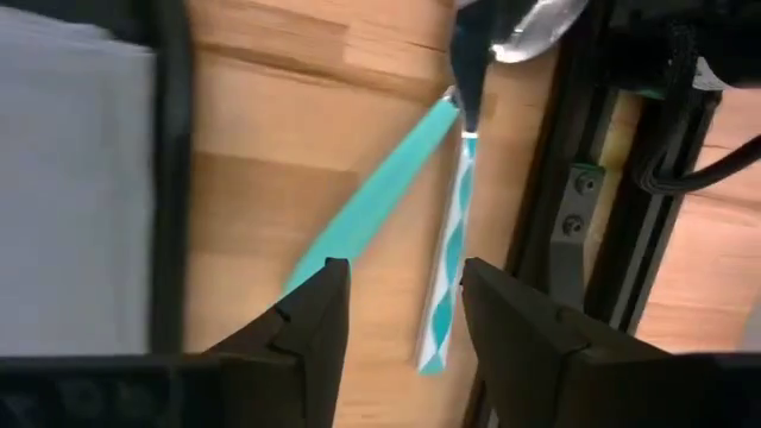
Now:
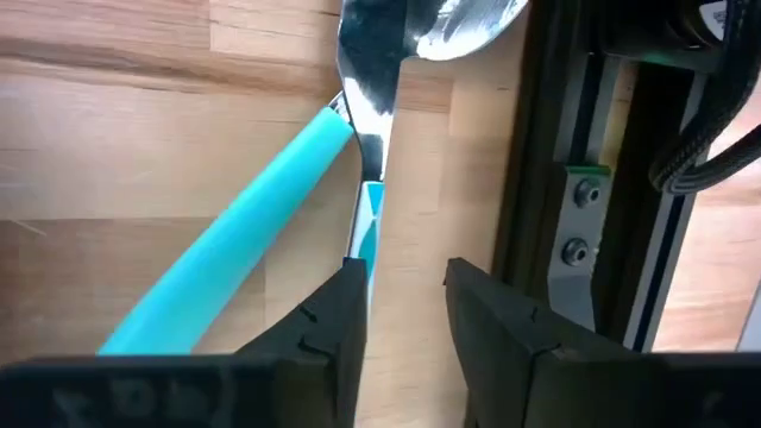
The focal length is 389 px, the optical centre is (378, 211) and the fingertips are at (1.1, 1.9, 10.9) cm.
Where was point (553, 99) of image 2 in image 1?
[568, 114]
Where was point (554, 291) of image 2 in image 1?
[554, 253]
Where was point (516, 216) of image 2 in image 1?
[534, 201]
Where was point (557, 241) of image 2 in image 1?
[559, 215]
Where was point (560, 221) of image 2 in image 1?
[563, 201]
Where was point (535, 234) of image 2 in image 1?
[546, 211]
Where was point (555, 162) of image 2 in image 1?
[564, 159]
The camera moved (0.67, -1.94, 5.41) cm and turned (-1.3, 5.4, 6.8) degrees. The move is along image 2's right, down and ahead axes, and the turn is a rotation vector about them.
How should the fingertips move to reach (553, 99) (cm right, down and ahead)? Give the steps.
Same point in image 1: (568, 114)
Lens distortion: small
Without the rotation = (568, 114) rotated by (1.3, -5.4, -6.8) degrees = (513, 89)
Parallax in x = 513 - 553 = -40 px
Pixels from centre = 513 - 378 = 135 px
Depth = (focal length * move right - pixels from centre * move ahead) / parallax = (389 * 0.67 - 135 * 5.41) / (-40) = (260.63 - 730.35) / (-40) = -469.72 / (-40) = 11.7 cm
Right of the camera = (x - centre x) * depth / focal length = (553 - 378) * 11.7 / 389 = 5.3 cm
Down from the camera = (y - centre y) * depth / focal length = (99 - 211) * 11.7 / 389 = -3.4 cm
Offset = (right, down, depth) - fingertips = (5.3, -3.4, 11.7) - (1.1, 1.9, 10.9) = (4.2, -5.3, 0.8) cm
Is that point where the fingertips would close? no
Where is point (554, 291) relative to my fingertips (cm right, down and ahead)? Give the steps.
Same point in image 1: (554, 253)
Lens distortion: small
Without the rotation = (554, 253) rotated by (1.3, -5.4, -6.8) degrees = (514, 225)
Parallax in y = 225 - 291 = -66 px
Pixels from centre = 225 - 211 = 14 px
Depth = (focal length * move down - pixels from centre * move ahead) / parallax = (389 * (-1.94) - 14 * 5.41) / (-66) = (-754.66 - 75.74) / (-66) = -830.4 / (-66) = 12.6 cm
Right of the camera = (x - centre x) * depth / focal length = (554 - 378) * 12.6 / 389 = 5.7 cm
Down from the camera = (y - centre y) * depth / focal length = (291 - 211) * 12.6 / 389 = 2.6 cm
Offset = (right, down, depth) - fingertips = (5.7, 2.6, 12.6) - (1.1, 1.9, 10.9) = (4.6, 0.7, 1.7) cm
Is that point where the fingertips would close? maybe
